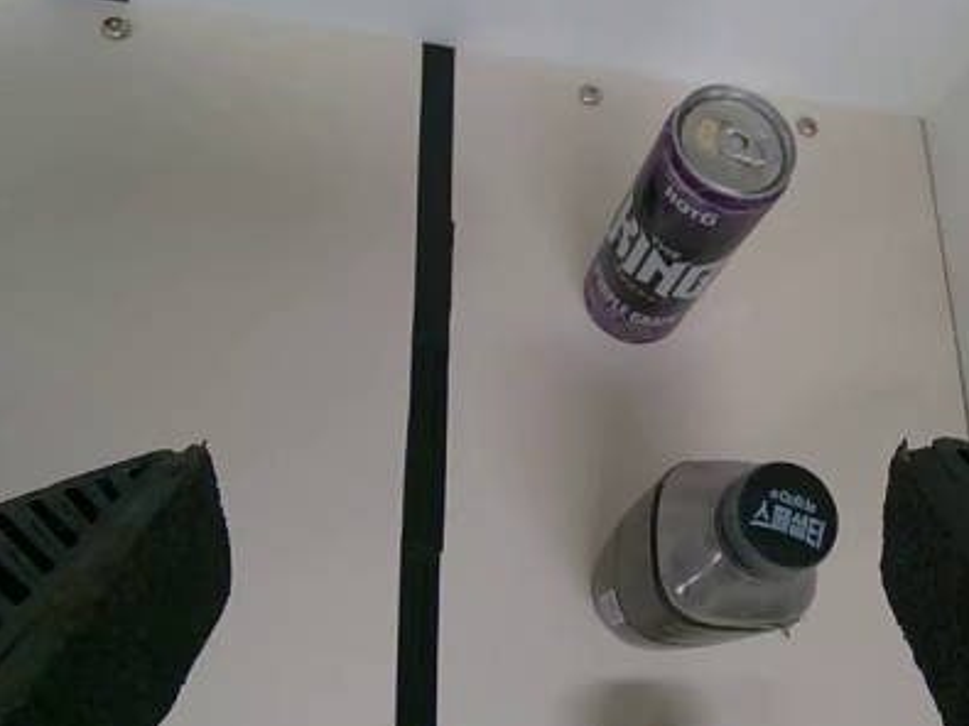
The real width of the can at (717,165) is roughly 53 mm.
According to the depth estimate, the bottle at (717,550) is 345 mm from the camera.
